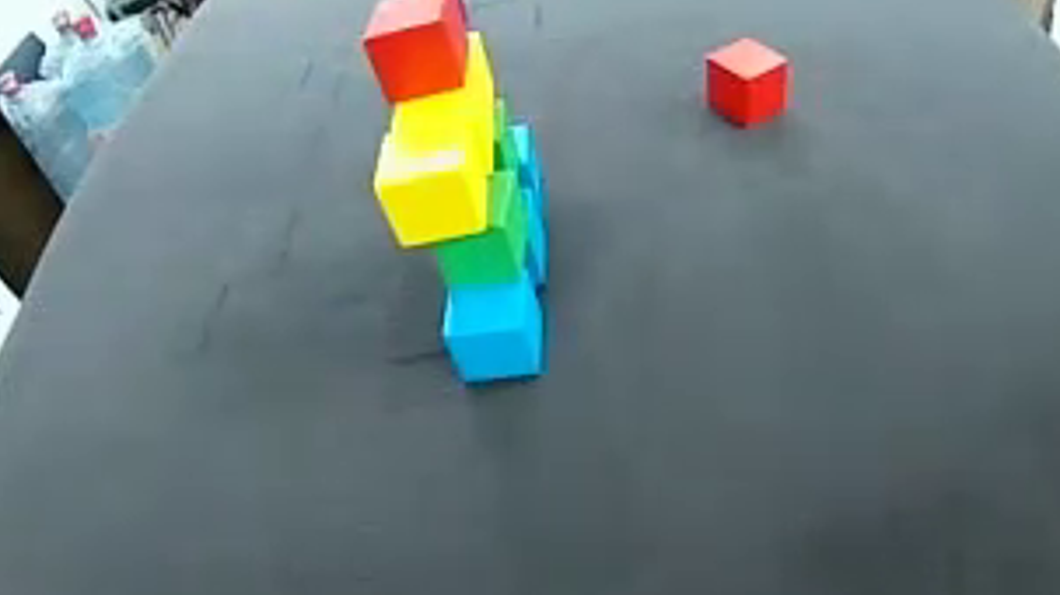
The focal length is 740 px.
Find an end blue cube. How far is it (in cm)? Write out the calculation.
Position in the image: (491, 323)
Edge pixels: (446, 338), (540, 327)
Size in pixels = sqrt((540 - 446)^2 + (338 - 327)^2) = 95 px
Physical size ≈ 3.5 cm
Depth = focal length * physical size / size in pixels = 740 * 3.5 / 95 = 27.3 cm
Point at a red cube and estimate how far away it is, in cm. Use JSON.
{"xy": [414, 36], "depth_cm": 22.5}
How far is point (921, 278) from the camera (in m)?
0.297
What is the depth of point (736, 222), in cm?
32.1
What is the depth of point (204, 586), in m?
0.242
